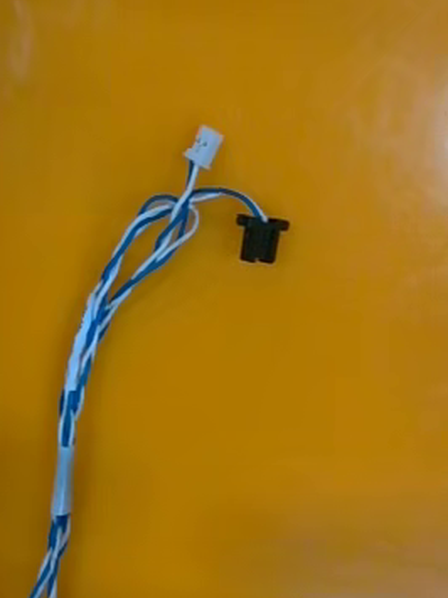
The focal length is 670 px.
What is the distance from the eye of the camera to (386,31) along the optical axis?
15.4 cm

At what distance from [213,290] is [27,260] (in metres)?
0.045

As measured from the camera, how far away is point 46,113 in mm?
151

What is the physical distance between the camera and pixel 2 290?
0.517 ft

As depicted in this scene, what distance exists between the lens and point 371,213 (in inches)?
6.36

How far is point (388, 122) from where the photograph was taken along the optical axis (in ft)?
0.519

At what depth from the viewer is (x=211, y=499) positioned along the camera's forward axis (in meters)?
0.172

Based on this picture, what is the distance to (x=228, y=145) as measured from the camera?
15.6 cm

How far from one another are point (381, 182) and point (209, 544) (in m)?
0.102

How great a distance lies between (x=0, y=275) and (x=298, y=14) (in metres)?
0.091

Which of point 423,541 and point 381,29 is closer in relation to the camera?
point 381,29

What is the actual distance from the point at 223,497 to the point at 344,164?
0.089 metres

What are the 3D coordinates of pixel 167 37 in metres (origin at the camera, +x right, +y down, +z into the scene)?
(-0.013, -0.059, 0.151)

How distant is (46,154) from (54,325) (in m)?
0.041

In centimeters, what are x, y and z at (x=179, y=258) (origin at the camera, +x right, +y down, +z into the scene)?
(-1.1, -1.0, 16.0)

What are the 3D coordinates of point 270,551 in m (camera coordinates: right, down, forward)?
(0.012, 0.068, 0.176)

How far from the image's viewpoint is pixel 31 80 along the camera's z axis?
0.490ft

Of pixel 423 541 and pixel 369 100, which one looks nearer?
pixel 369 100

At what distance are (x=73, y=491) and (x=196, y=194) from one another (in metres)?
0.082

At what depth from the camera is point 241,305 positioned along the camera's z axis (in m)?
0.163
